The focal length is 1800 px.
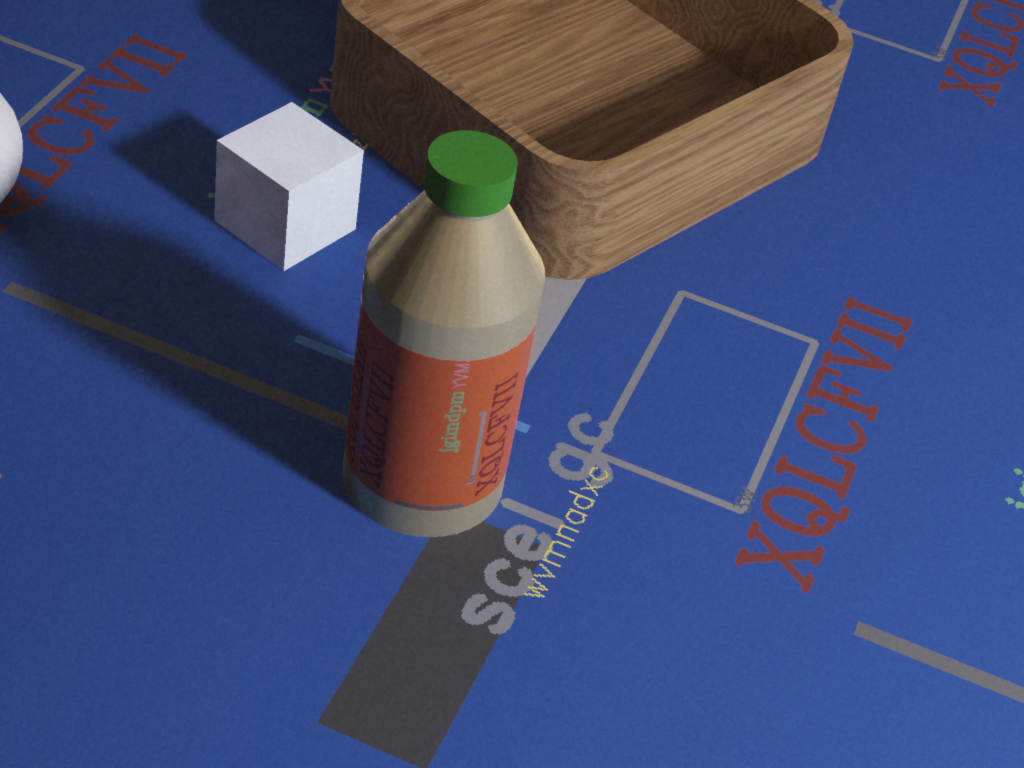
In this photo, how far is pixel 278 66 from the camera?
886 millimetres

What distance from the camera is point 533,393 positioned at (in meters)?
0.75

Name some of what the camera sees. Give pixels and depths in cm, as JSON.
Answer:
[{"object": "cube", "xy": [287, 185], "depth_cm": 75.1}]

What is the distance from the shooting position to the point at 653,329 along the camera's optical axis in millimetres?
786

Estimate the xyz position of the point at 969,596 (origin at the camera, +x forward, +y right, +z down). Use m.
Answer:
(0.700, 0.178, 0.083)

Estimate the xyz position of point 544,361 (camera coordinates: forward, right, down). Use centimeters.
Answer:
(76.2, 1.4, -1.0)

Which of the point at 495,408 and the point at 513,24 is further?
the point at 513,24

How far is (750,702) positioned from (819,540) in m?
0.09

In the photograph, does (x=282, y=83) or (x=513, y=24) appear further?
(x=513, y=24)

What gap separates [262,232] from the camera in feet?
2.55

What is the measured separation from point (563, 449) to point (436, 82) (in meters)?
0.18

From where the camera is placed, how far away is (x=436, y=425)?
0.64 m

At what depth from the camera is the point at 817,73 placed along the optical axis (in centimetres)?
83.9

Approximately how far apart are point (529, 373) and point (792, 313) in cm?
13.2

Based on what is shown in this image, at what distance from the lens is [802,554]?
0.70 meters

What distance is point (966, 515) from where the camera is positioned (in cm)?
73.1

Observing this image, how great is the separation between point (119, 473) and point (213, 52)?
0.28 metres

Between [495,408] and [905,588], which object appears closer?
[495,408]
